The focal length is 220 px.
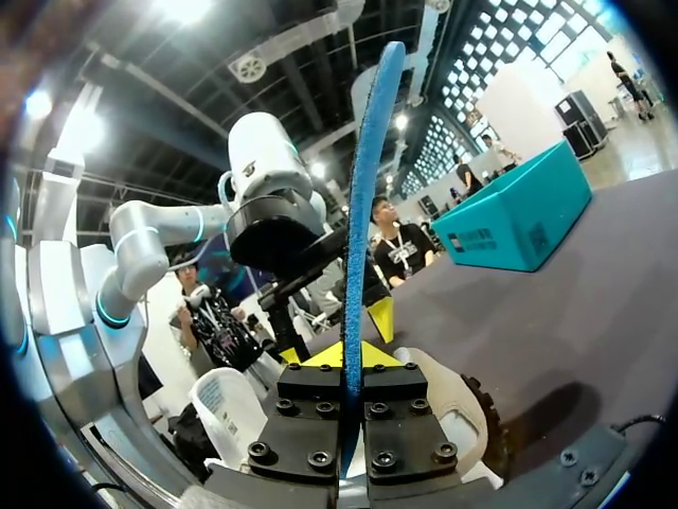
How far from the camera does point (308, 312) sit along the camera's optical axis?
422.1 cm

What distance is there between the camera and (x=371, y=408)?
6.1cm

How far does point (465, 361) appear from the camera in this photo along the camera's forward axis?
228mm

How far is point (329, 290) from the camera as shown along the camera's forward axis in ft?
10.27

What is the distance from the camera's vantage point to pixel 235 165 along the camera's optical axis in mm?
246

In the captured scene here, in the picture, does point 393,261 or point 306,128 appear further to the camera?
point 306,128

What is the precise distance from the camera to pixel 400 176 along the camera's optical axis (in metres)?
7.56

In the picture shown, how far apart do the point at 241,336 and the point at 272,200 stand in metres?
1.54

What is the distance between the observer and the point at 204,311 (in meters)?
1.41

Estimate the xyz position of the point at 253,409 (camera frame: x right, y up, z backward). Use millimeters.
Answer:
(-80, -119, -136)

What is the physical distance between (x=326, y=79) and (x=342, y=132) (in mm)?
2000

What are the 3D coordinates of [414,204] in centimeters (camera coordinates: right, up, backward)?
(202.4, 188.6, -708.1)

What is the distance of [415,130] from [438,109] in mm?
1231

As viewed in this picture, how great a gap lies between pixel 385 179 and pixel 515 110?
5209mm

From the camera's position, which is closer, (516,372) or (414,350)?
(414,350)

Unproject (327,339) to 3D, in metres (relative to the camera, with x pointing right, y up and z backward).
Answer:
(-0.090, -0.272, -0.733)

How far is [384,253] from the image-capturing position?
171.1cm

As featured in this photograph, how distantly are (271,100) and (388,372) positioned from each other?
6.19 m

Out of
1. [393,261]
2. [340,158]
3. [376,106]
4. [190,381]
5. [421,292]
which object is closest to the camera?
[376,106]

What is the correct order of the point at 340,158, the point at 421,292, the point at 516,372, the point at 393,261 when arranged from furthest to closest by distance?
the point at 340,158, the point at 393,261, the point at 421,292, the point at 516,372

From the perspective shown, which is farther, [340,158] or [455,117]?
[340,158]

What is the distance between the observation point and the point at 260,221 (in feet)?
0.52

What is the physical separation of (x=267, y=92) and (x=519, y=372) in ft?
20.13
